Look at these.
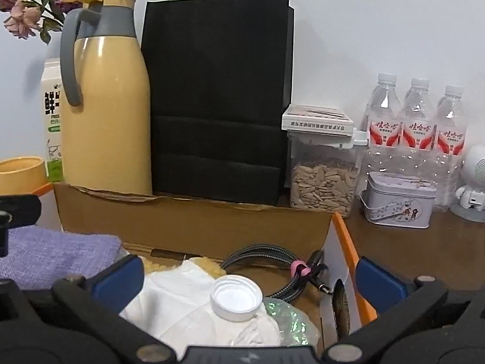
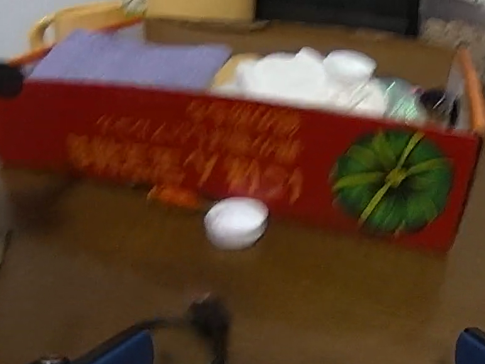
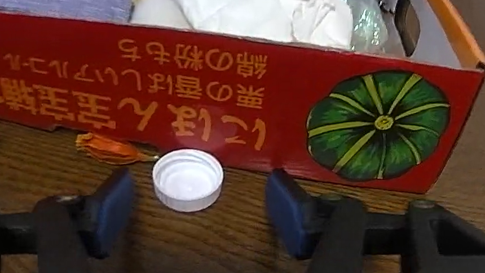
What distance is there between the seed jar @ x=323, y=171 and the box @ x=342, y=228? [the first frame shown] Around 7.9 inches.
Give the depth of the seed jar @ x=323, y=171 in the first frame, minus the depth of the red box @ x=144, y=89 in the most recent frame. 11.4 inches.
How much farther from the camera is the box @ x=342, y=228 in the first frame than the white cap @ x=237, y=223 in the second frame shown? 1.4 inches.
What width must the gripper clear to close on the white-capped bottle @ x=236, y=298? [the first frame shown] Around 1.2 inches.
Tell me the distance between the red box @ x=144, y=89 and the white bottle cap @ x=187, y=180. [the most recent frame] Around 1.7 inches.
